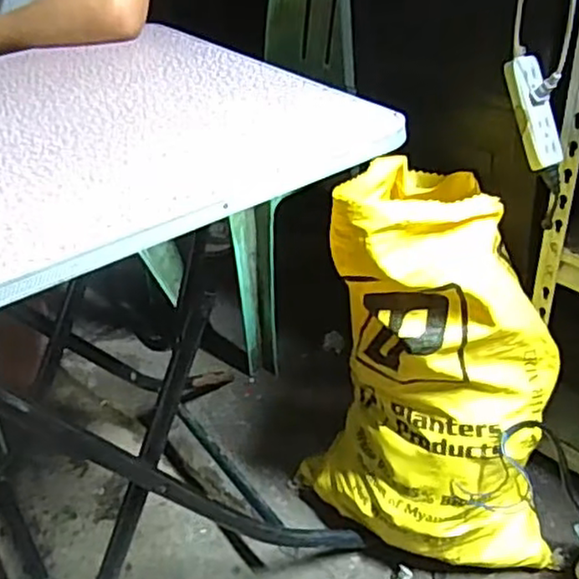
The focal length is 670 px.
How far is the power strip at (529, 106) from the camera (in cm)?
82.7
